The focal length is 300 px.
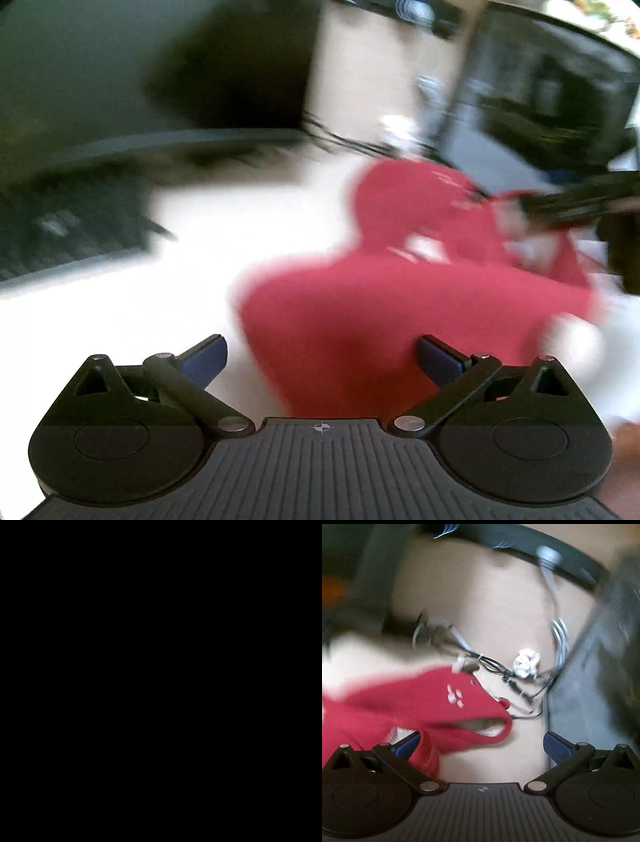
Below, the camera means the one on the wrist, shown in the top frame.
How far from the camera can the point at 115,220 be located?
254 millimetres

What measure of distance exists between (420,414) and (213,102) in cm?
30.9

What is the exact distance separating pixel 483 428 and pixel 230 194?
38.3 centimetres

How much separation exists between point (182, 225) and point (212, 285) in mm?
103

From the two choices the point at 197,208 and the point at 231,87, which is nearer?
the point at 231,87

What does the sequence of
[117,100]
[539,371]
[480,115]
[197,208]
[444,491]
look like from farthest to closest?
[480,115] > [197,208] > [117,100] > [539,371] > [444,491]

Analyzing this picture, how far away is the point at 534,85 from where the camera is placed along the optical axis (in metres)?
0.331

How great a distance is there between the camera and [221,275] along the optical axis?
278 mm

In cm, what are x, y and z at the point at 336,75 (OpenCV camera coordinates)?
(3.2, -34.4, 46.2)

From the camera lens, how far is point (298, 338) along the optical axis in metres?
0.217

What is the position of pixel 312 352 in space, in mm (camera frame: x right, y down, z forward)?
(-6, 65, 217)

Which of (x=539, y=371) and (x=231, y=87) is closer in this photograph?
(x=539, y=371)

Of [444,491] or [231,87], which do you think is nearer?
[444,491]

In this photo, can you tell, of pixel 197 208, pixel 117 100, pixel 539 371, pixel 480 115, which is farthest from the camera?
pixel 480 115

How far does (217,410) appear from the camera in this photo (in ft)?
0.215

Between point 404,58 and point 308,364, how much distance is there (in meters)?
0.581

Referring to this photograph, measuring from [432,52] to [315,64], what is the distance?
39.0 centimetres

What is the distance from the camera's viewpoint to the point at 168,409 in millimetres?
62

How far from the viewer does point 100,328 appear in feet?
0.674

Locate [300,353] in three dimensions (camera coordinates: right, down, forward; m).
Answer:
(-0.014, 0.067, 0.217)

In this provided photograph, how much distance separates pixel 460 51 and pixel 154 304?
73.8cm

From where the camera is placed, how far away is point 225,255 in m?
0.298

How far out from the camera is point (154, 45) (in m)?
0.189
